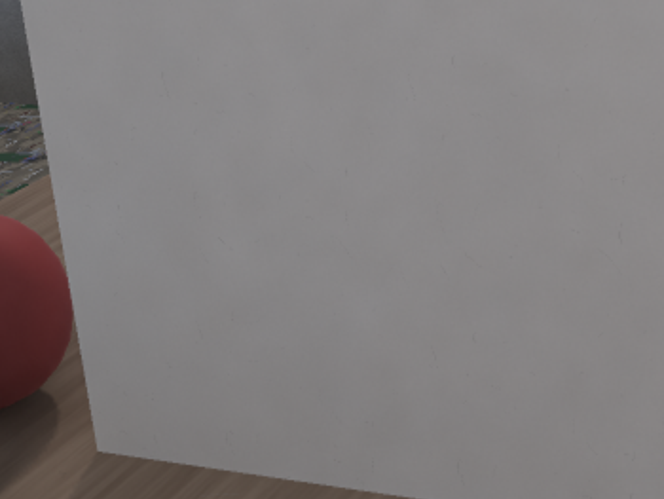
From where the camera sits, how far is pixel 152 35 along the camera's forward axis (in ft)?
1.42

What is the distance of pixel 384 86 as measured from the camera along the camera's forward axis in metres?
0.41

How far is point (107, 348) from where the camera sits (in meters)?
0.48

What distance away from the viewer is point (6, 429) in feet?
1.70

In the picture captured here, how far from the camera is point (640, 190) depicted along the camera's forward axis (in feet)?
1.27

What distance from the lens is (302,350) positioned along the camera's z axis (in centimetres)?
44.6

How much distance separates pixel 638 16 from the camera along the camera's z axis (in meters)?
0.37
